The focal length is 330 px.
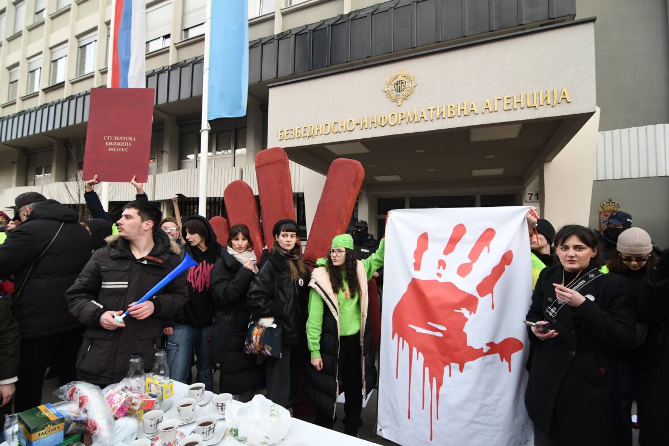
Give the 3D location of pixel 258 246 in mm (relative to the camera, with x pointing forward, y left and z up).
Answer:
(3775, 867, -264)

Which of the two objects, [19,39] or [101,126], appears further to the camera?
[19,39]

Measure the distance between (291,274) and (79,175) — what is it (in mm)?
15998

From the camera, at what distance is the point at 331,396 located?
265cm

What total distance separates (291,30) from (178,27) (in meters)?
5.52

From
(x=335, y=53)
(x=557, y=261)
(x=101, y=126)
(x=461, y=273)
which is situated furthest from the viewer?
(x=335, y=53)

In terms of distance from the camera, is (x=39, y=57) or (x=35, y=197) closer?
(x=35, y=197)

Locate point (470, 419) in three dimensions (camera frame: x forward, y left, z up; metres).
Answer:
(2.33, -0.96, -1.38)

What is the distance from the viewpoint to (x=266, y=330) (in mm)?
2668

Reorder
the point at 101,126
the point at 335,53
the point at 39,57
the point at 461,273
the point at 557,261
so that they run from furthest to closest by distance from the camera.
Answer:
the point at 39,57 > the point at 335,53 > the point at 101,126 > the point at 557,261 > the point at 461,273

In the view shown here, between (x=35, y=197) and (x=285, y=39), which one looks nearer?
(x=35, y=197)

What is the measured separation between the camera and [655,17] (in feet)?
25.7

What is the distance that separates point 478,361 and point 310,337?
127 centimetres

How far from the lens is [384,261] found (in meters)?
2.88

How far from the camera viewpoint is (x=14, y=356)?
6.50 ft

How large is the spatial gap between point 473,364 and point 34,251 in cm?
320

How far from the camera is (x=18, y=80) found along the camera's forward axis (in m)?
17.6

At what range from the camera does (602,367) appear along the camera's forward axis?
190cm

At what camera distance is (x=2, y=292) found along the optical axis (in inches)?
104

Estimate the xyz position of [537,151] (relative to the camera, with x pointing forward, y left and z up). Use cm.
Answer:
(683, -419, 148)

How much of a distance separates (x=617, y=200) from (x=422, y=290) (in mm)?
8357

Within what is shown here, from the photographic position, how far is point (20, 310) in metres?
2.30

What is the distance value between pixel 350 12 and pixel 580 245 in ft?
30.4
